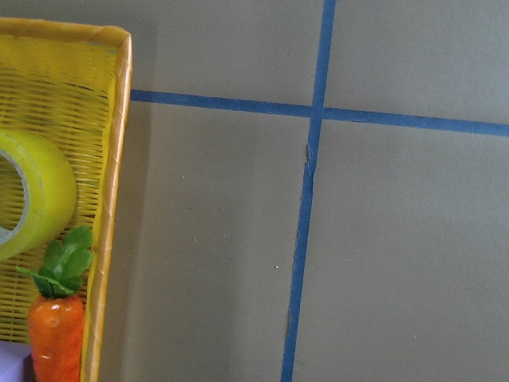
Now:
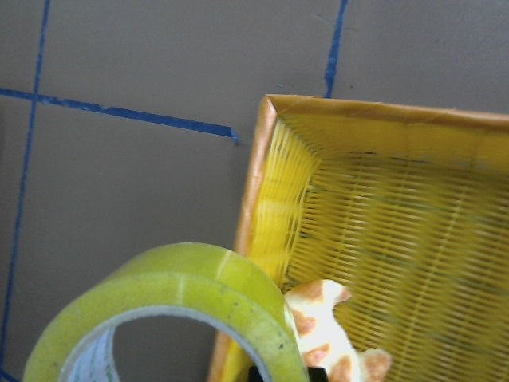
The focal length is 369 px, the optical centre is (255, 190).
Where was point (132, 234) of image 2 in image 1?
out of view
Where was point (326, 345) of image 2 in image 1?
out of view
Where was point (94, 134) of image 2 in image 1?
out of view
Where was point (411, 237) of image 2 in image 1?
out of view
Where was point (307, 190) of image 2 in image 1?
out of view
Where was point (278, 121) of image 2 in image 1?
out of view
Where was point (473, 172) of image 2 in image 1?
[9, 80]
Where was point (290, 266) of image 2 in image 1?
out of view
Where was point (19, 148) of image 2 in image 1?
out of view
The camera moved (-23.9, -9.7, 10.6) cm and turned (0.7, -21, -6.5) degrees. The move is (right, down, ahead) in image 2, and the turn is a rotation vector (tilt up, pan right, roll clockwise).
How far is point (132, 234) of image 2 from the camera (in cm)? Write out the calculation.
In image 1: out of view, so can't triangulate
Depth ≈ 42.6 cm
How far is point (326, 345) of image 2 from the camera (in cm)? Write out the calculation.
In image 1: out of view, so can't triangulate
Depth ≈ 29.0 cm
